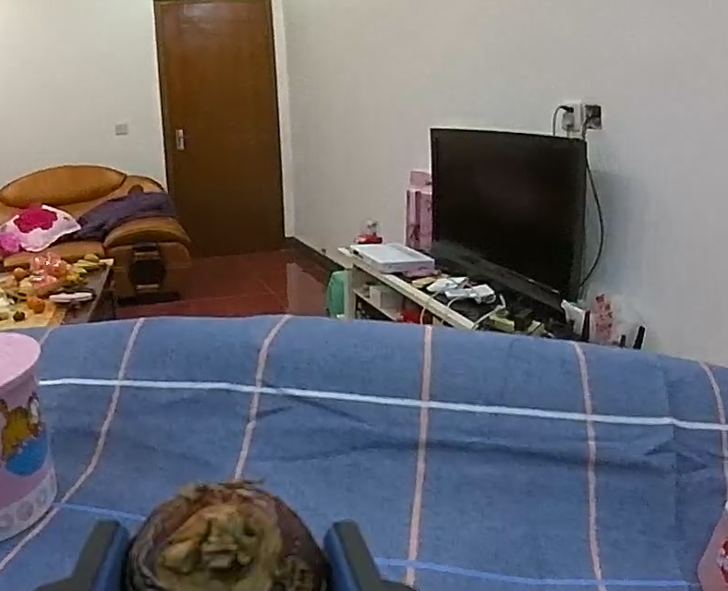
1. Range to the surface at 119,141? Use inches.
about 149.8 in
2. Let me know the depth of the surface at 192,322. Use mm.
about 340 mm
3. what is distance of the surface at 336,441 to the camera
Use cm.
about 28.1 cm
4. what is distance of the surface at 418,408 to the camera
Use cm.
about 28.8 cm
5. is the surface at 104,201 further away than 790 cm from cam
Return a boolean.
false
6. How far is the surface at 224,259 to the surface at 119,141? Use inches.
about 47.3 in
